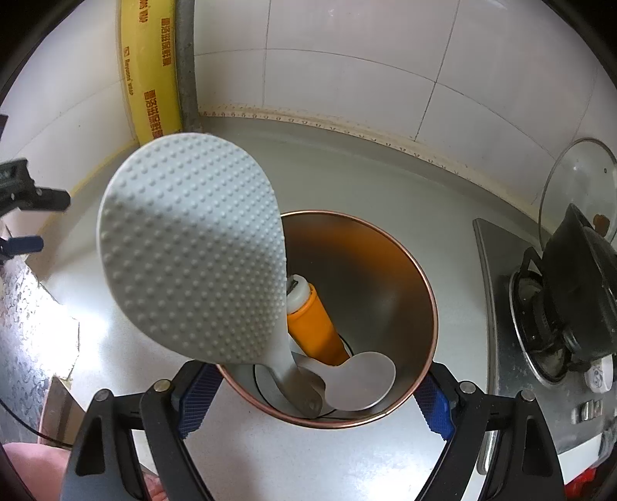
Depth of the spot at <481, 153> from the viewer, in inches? Maybe 11.8 inches.
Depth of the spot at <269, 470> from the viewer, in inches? Maybe 5.2 inches.
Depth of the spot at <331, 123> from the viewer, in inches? Maybe 14.2 inches.
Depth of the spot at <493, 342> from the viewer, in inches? Maybe 8.0 inches.
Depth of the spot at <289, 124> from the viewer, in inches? Maybe 14.8 inches.
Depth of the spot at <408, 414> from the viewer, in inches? Maybe 6.6 inches.
